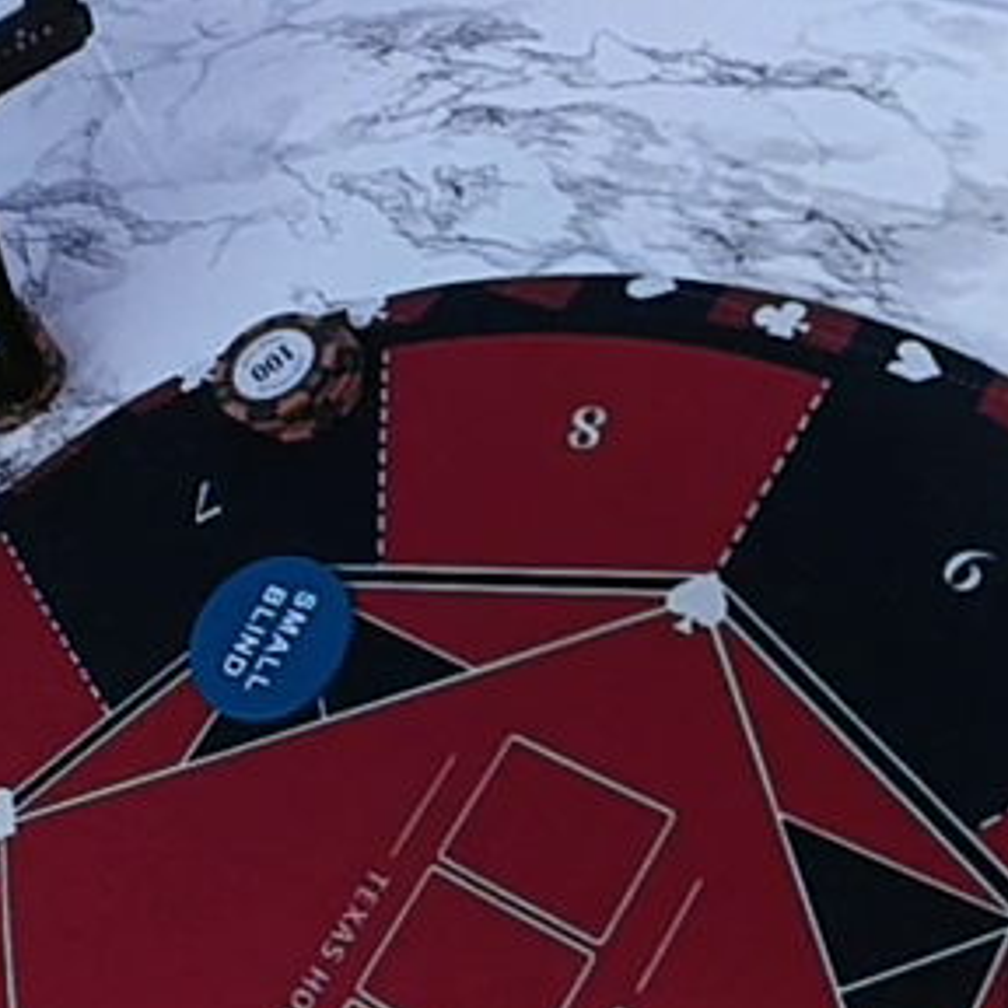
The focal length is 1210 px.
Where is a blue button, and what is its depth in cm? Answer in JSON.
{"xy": [274, 628], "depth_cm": 31.1}
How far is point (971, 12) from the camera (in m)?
0.412
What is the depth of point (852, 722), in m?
0.280
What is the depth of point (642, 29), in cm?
43.1
